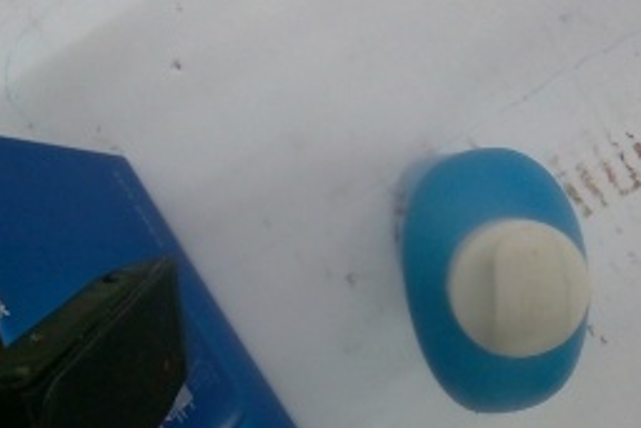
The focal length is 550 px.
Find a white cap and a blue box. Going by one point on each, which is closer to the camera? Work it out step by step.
White cap: at (519, 284), depth ≈ 11.8 cm
Blue box: at (43, 208), depth ≈ 20.8 cm
Depths: 11.8 < 20.8
Answer: white cap
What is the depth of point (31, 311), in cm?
16.9
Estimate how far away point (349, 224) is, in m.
0.32
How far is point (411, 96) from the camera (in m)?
0.31
